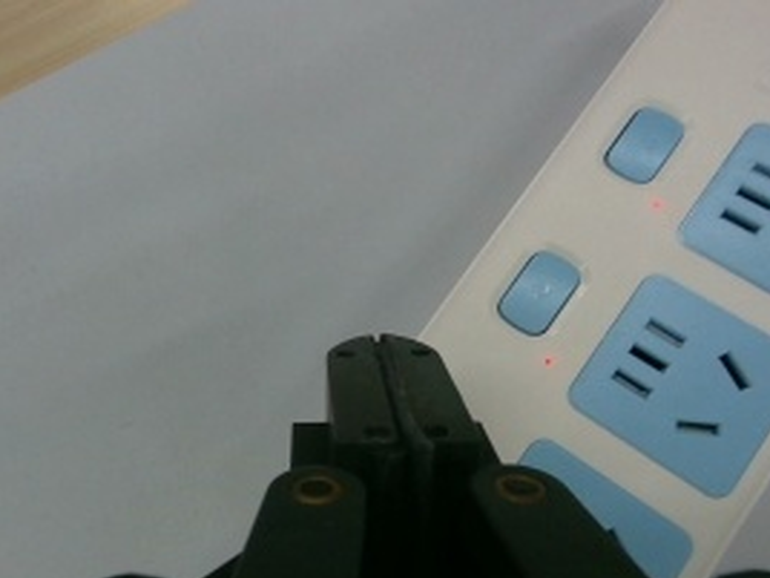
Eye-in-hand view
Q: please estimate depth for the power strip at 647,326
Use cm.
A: Its depth is about 12.6 cm.
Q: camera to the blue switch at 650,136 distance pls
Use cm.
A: Roughly 13.7 cm from the viewpoint.
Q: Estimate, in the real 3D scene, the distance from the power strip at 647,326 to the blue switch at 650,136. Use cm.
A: They're about 4.4 cm apart.
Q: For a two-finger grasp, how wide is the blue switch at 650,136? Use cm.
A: Around 1.1 cm, I'd say.
